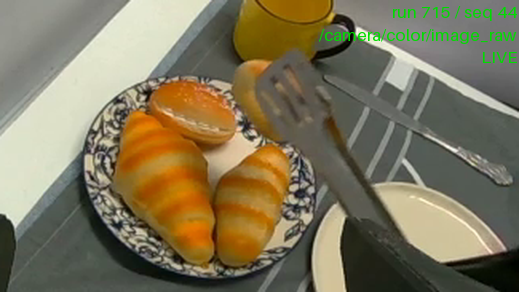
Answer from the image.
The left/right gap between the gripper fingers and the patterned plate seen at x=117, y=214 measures 6.4 cm to the left.
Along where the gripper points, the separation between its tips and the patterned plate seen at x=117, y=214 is 21.9 cm.
